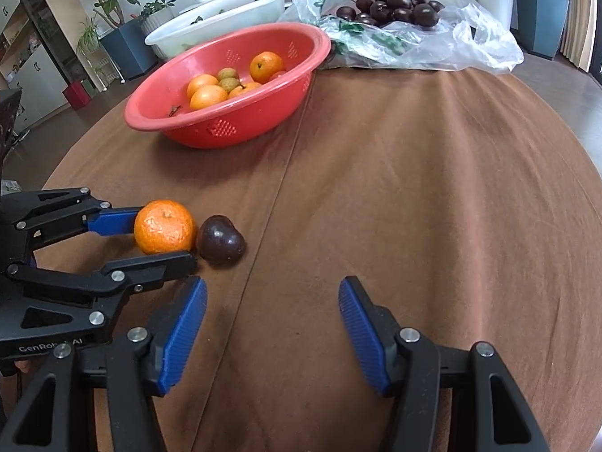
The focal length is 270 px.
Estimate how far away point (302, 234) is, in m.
0.156
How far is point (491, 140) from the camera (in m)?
0.156
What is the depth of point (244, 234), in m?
0.167
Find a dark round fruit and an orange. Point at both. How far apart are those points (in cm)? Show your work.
Dark round fruit: pixel (219, 243), depth ≈ 14.8 cm
Orange: pixel (164, 226), depth ≈ 14.7 cm
Offset across the image ≈ 3.3 cm
Depth offset = 14.8 − 14.7 = 0.1 cm
Total distance = √(offset across the image² + depth offset²) = √(3.3² + 0.1²) = 3.3 cm
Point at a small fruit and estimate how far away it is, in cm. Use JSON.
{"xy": [208, 95], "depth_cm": 23.0}
